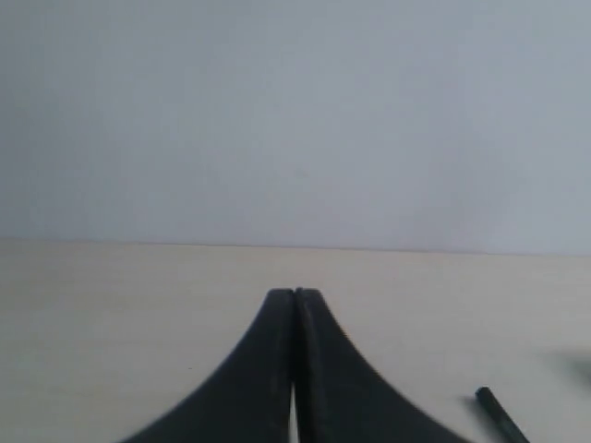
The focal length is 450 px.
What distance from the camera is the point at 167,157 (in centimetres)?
60.4

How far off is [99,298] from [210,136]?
240mm

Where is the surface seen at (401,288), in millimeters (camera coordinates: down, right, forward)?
(120, 148, 626)

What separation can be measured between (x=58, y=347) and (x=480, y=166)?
58.1 cm

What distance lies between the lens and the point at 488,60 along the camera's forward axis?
23.20 inches

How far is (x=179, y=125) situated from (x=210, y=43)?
4.36 inches

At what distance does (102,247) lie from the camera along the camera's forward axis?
64.2cm

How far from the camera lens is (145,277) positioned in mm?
589

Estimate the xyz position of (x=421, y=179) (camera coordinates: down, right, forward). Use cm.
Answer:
(-3.1, 18.6, 66.2)

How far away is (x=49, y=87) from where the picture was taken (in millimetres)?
547

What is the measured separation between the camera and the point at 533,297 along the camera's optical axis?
25.19 inches

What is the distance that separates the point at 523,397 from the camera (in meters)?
0.47

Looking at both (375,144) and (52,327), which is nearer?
(52,327)

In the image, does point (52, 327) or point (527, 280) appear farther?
point (527, 280)

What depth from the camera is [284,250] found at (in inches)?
26.95

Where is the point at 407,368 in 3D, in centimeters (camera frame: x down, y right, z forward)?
(17.9, 12.2, 48.9)

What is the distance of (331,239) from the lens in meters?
0.69

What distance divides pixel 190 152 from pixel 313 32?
21.9 cm

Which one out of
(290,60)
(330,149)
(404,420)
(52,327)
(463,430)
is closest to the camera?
(404,420)

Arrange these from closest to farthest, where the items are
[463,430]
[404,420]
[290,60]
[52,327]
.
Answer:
1. [404,420]
2. [463,430]
3. [52,327]
4. [290,60]

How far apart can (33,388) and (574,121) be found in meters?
0.73

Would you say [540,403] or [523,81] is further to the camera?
[523,81]

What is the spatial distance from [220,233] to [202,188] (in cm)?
7.8
